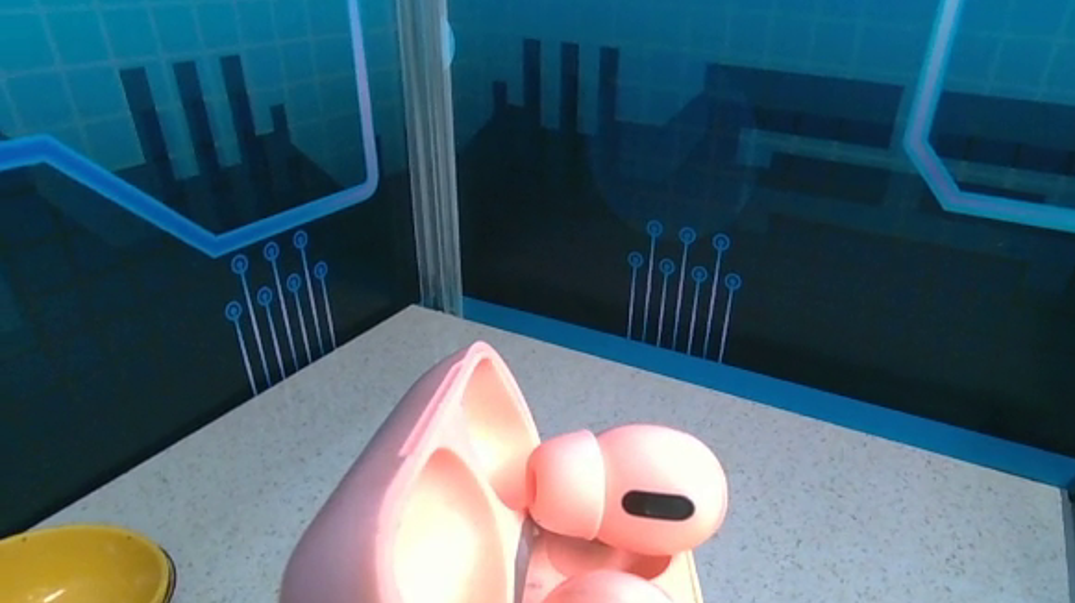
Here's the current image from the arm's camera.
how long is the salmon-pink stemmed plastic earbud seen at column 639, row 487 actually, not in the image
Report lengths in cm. ~2.3 centimetres.
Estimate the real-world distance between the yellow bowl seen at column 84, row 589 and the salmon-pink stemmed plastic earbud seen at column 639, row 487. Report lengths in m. ~0.481 metres.
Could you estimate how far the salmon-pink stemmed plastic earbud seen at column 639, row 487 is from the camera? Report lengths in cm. ~8.2 centimetres.
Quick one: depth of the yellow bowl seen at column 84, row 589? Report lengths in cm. ~43.1 centimetres.
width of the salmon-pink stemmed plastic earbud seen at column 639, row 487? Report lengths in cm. ~1.4 centimetres.
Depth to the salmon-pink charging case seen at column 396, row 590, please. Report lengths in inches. ~2.1 inches.
